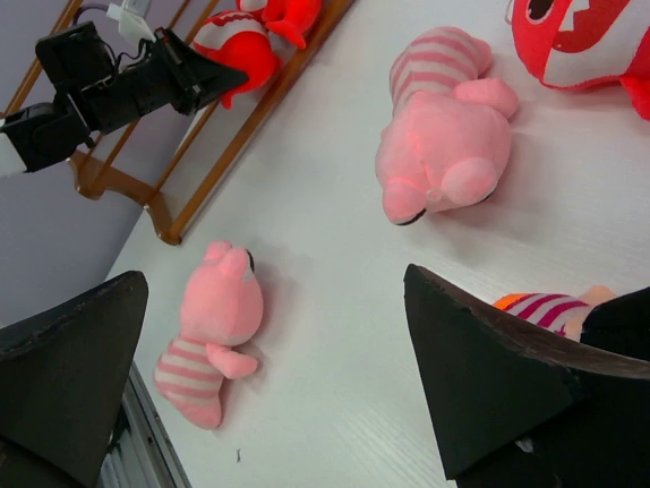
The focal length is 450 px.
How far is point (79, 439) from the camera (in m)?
0.101
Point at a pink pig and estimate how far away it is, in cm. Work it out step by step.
Location: (442, 156)
Edge pixels: (392, 120), (509, 140)
Apparent span = √((509 − 392)² + (140 − 120)²) = 119 px
Actual span ≈ 9.0 cm
Distance from the camera = focal length × actual span ÷ apparent span = 450 × 9.0 ÷ 119 = 34.0 cm
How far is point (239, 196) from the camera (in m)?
0.662
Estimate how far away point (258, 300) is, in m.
0.487
